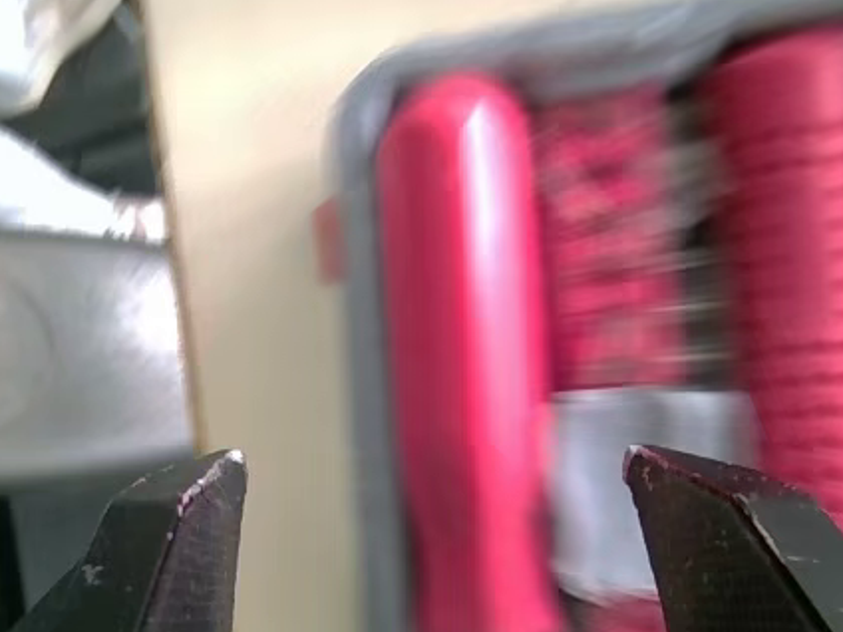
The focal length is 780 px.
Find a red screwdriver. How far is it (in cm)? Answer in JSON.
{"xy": [468, 372], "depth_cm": 12.4}
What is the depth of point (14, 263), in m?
0.269
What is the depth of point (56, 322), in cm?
27.4
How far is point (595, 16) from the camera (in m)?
0.120
